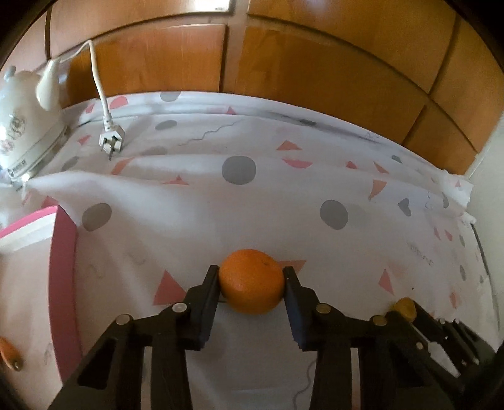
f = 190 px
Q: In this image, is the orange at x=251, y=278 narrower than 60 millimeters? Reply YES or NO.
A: YES.
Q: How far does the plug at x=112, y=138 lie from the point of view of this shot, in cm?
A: 16.6
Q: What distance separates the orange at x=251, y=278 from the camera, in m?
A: 0.095
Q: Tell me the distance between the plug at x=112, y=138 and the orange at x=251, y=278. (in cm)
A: 21.1
